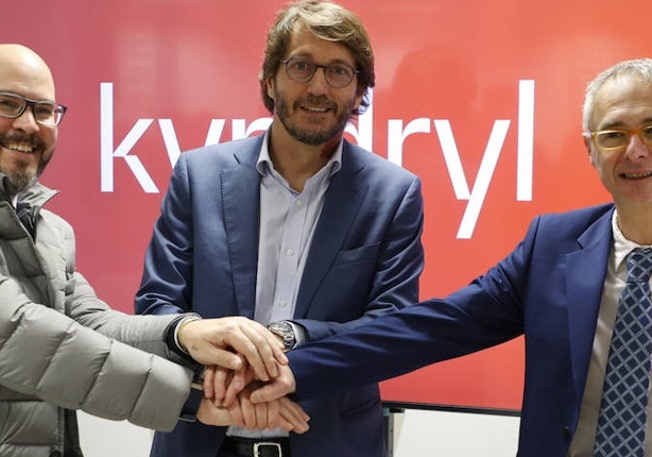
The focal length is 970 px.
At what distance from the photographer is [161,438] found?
2136 mm

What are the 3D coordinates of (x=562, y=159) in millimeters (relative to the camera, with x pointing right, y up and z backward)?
(662, 192, -2748)

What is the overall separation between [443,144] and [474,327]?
0.95 metres

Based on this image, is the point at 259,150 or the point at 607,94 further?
the point at 259,150

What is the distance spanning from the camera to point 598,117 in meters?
1.78

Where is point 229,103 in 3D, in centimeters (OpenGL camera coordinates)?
(-29, 38, -298)

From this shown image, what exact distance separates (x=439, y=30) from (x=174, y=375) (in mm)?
1396

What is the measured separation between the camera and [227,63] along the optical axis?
2.98 meters

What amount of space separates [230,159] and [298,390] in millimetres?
546

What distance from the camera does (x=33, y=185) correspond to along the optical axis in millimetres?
2022

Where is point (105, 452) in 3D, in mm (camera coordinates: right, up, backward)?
(-785, -796, -3433)

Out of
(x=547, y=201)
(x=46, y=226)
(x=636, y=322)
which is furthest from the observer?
(x=547, y=201)

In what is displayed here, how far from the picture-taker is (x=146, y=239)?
10.0 ft

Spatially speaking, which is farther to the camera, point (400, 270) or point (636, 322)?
point (400, 270)

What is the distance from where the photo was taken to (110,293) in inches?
122

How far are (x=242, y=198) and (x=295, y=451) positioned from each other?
0.56 meters

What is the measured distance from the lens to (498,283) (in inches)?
78.6

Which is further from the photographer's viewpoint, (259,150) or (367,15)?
(367,15)

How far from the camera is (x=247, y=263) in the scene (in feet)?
6.97

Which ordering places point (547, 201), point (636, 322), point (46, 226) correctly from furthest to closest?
point (547, 201) > point (46, 226) > point (636, 322)

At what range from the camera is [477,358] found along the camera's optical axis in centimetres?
281

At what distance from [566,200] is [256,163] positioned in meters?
1.02

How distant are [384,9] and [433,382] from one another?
1.10 meters
